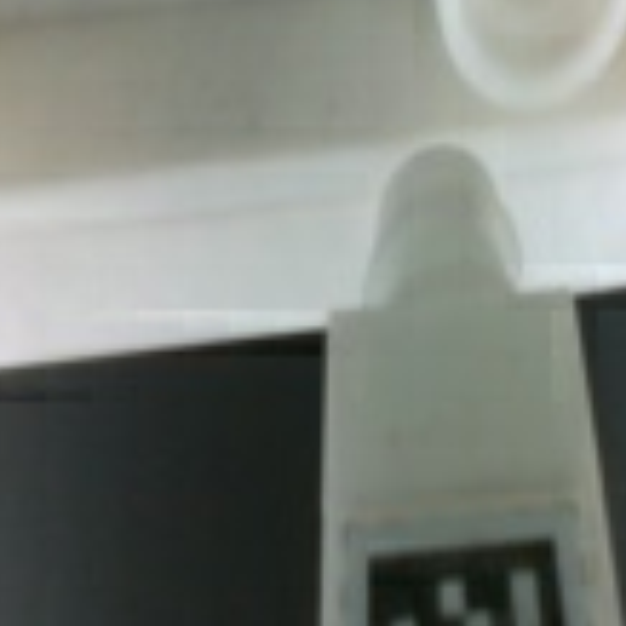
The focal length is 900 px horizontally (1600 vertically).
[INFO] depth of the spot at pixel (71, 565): 27.4 centimeters.
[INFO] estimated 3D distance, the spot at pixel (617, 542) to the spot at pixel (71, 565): 16.2 centimeters.
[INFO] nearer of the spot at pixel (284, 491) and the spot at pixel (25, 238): The spot at pixel (25, 238).
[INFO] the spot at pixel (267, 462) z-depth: 25.1 centimeters.
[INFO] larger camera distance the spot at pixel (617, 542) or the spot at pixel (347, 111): The spot at pixel (617, 542).
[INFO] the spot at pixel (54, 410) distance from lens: 24.1 centimeters.
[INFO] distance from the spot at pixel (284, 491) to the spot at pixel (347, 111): 10.9 centimeters.
